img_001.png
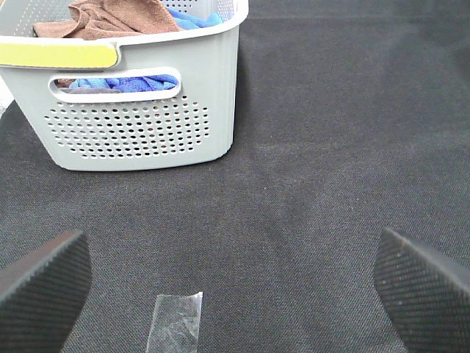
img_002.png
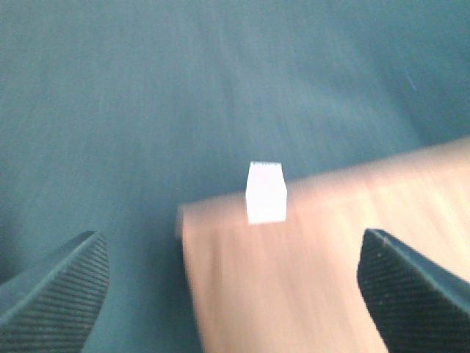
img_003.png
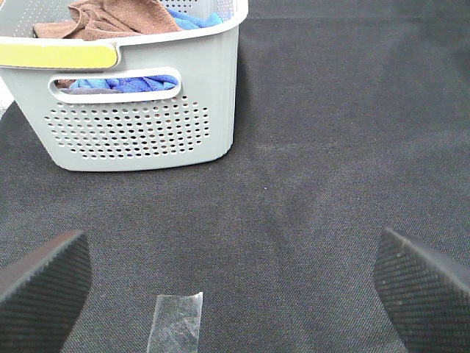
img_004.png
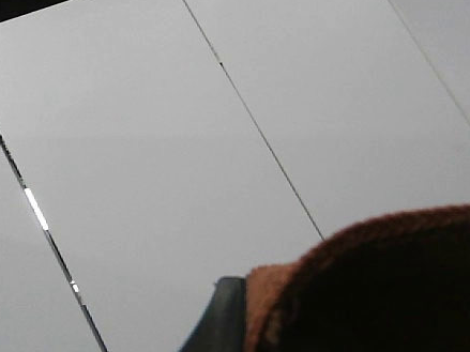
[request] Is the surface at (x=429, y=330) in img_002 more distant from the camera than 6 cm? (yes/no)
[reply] Yes.
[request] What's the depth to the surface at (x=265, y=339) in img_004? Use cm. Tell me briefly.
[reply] Roughly 8.9 cm.
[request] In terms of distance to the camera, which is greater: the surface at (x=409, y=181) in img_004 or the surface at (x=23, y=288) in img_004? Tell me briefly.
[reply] The surface at (x=409, y=181) in img_004.
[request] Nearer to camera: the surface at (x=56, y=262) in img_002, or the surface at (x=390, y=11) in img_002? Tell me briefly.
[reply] The surface at (x=56, y=262) in img_002 is closest.
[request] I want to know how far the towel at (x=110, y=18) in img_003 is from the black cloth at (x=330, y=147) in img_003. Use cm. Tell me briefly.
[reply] Looks like 33.7 cm.
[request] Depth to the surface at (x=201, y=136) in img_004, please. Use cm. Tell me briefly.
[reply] Somewhere near 89.7 cm.
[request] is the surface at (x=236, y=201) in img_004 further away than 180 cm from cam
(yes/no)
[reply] No.
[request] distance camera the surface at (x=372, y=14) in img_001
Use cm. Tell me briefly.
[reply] The depth is 70.7 cm.
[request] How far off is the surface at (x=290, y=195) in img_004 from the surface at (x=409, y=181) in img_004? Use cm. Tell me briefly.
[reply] Approximately 23.3 cm.
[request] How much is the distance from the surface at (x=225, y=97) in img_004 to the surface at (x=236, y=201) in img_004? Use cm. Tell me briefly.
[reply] Around 19.2 cm.
